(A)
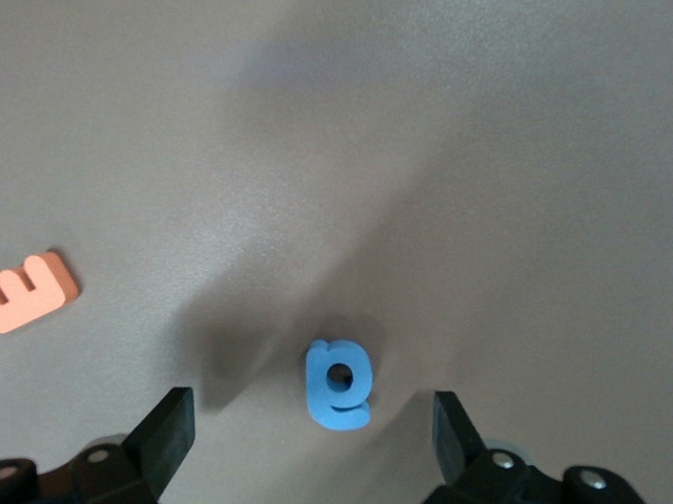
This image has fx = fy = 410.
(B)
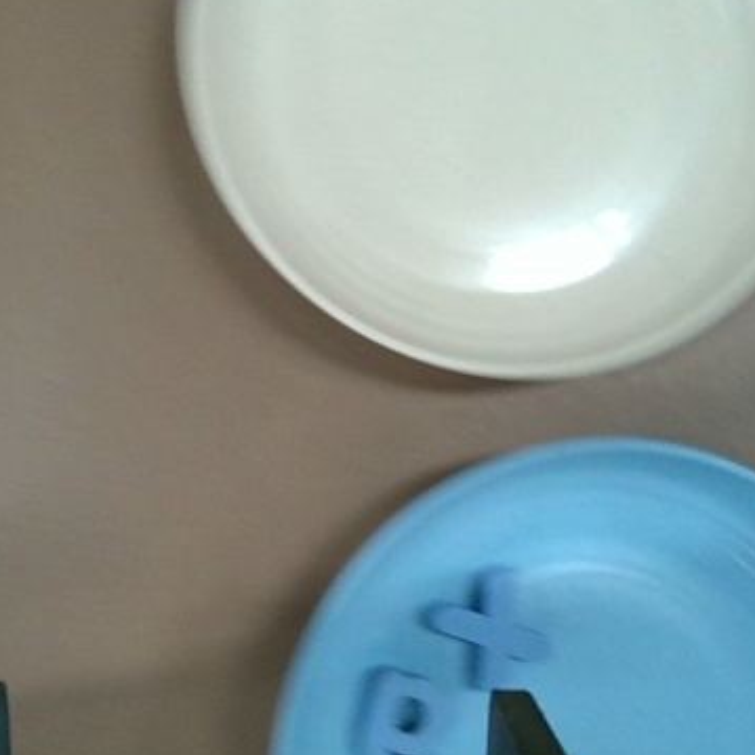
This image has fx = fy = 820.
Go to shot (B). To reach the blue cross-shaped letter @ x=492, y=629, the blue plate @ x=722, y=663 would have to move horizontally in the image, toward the left.
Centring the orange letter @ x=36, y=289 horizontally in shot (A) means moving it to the right.
